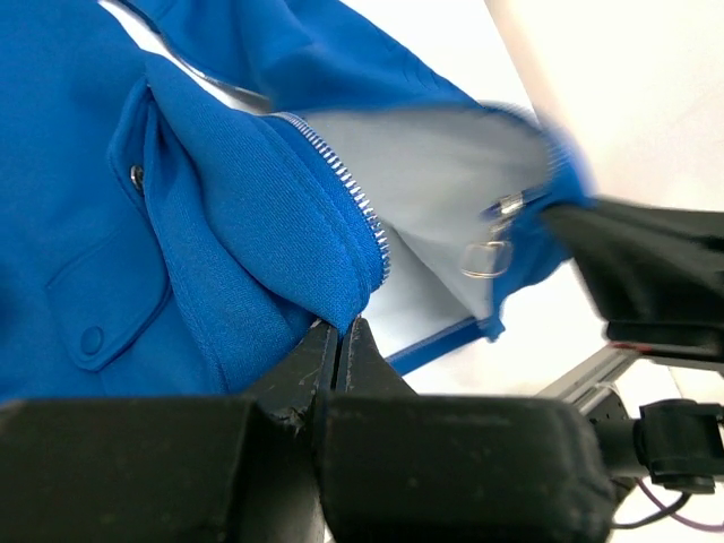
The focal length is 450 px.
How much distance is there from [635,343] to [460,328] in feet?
0.78

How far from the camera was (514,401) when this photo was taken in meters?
0.03

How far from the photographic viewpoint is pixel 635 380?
658mm

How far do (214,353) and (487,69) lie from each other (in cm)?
73.1

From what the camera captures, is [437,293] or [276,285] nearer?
[276,285]

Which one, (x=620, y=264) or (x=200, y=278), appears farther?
(x=620, y=264)

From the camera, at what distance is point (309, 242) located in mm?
131

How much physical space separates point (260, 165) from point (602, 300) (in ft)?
0.64

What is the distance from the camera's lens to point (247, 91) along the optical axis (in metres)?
0.39

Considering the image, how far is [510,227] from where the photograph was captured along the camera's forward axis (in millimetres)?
246

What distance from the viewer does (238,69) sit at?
0.40 m

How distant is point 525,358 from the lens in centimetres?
52.9

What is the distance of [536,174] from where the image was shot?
22.6 centimetres

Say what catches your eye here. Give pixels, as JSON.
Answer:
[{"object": "silver zipper teeth", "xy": [358, 194]}]

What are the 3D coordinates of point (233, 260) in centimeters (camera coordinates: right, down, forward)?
(-4.1, -0.5, 14.2)

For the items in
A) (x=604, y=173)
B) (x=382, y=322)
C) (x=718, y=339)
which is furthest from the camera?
(x=604, y=173)

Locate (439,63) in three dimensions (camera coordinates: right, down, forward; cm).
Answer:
(11.2, -30.4, 63.6)

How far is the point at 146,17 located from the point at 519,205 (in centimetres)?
35.2
